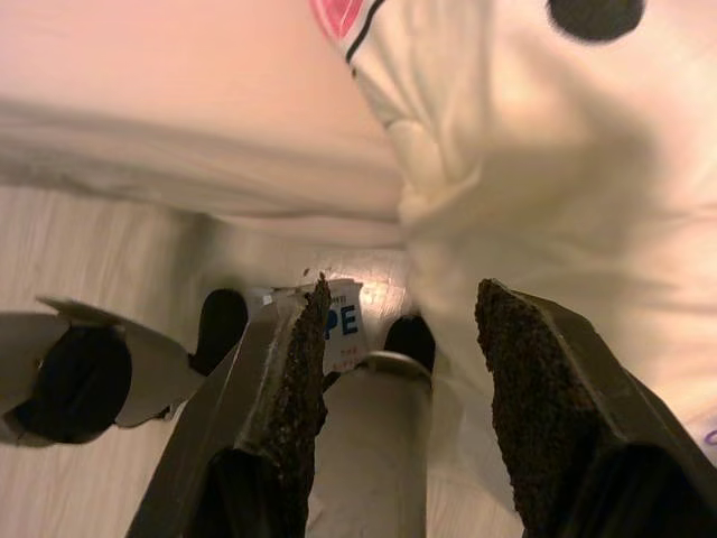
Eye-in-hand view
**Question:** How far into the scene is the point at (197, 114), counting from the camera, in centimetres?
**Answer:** Depth: 21.9 centimetres.

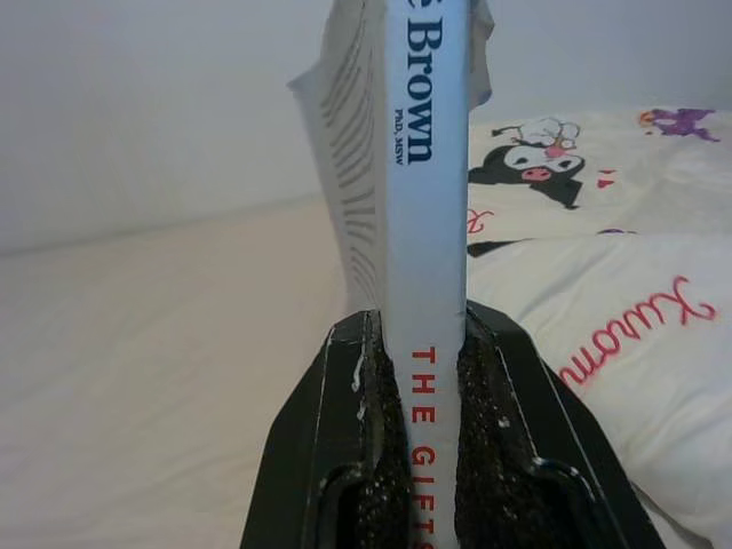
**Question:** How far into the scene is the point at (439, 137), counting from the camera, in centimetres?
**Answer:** Depth: 7.2 centimetres.

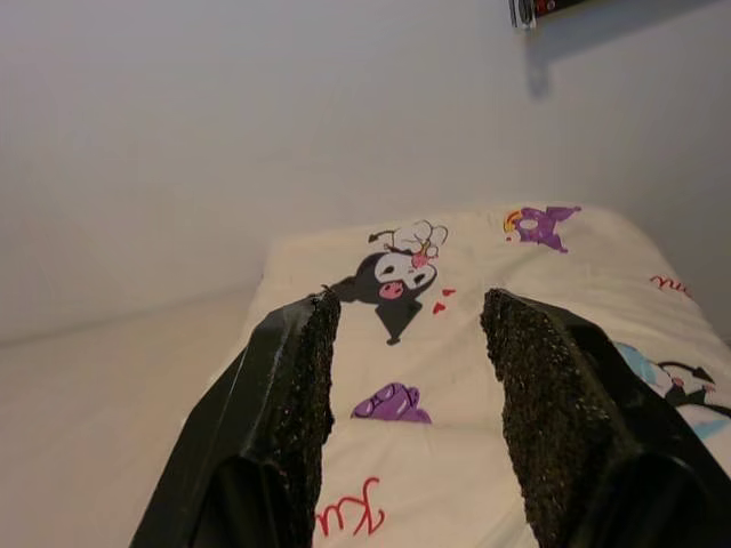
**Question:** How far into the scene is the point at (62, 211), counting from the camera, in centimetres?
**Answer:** Depth: 90.3 centimetres.

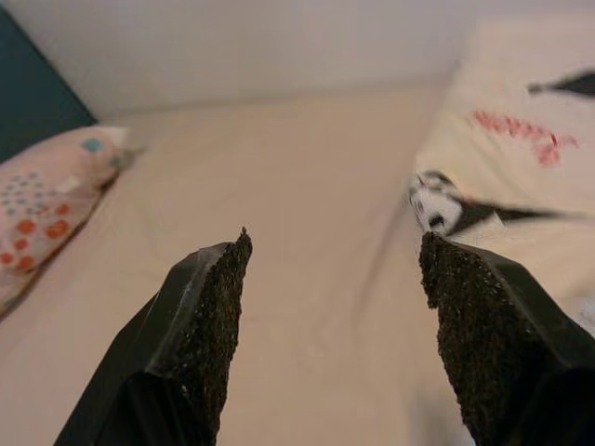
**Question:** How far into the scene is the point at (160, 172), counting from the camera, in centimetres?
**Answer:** Depth: 87.6 centimetres.

